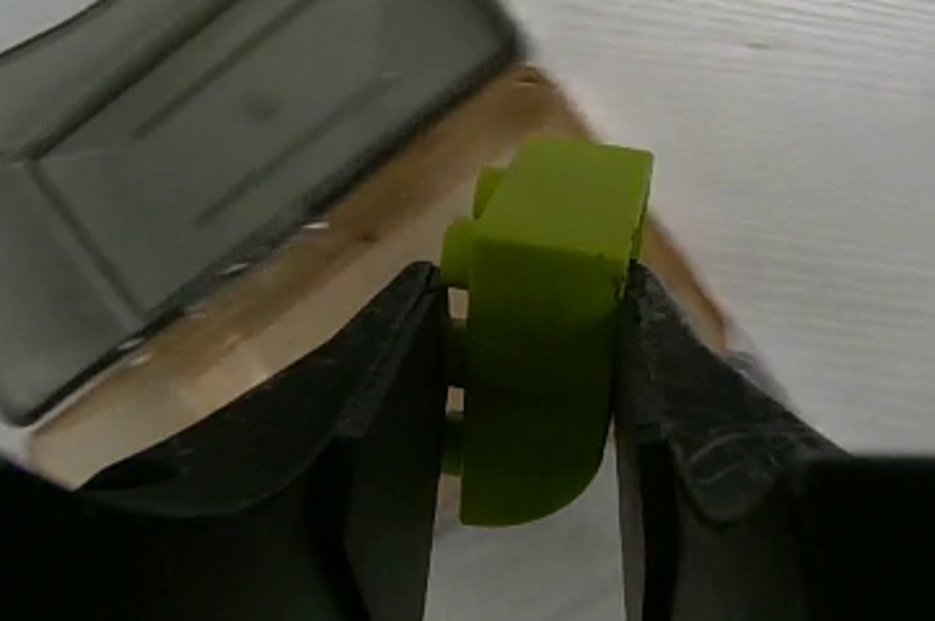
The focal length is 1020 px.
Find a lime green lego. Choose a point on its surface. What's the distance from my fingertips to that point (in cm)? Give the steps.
Where the fingertips would meet: pixel (531, 287), depth ≈ 14.9 cm
Lime green lego: pixel (542, 322), depth ≈ 12.9 cm
Ahead = object depth - fingertip depth = 12.9 - 14.9 = -2.0 cm
Right of the fingertips ≈ 0.2 cm
Down from the fingertips ≈ 0.2 cm
Total distance = √(ahead² + right² + down²) = √((-2.0)² + 0.2² + 0.2²) = 2.0 cm
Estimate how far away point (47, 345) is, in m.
0.273
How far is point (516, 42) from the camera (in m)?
0.231
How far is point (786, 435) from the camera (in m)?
0.084
